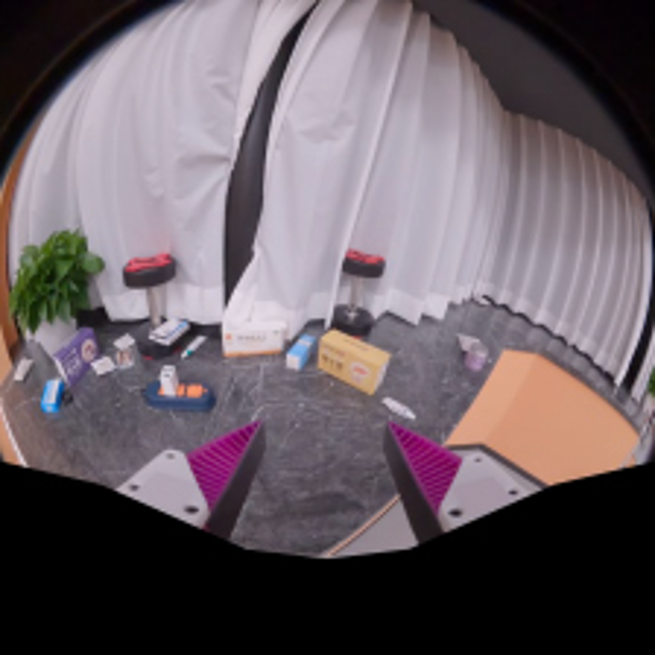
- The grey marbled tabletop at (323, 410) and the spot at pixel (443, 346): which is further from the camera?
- The spot at pixel (443, 346)
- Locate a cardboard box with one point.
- (355, 361)
